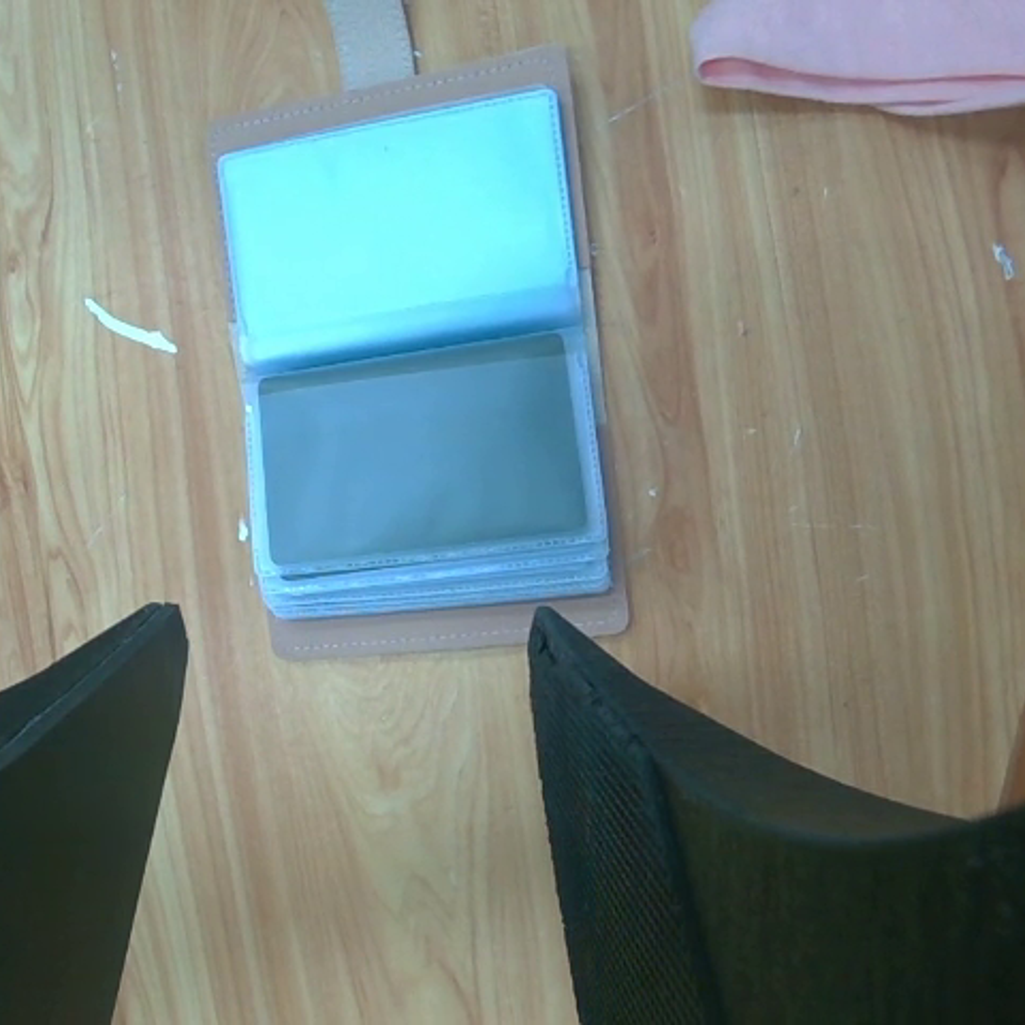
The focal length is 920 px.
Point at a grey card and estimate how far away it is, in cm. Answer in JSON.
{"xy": [419, 447], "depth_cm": 24.7}
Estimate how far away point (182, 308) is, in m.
0.28
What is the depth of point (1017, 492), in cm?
23.7
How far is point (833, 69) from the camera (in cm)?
23.1
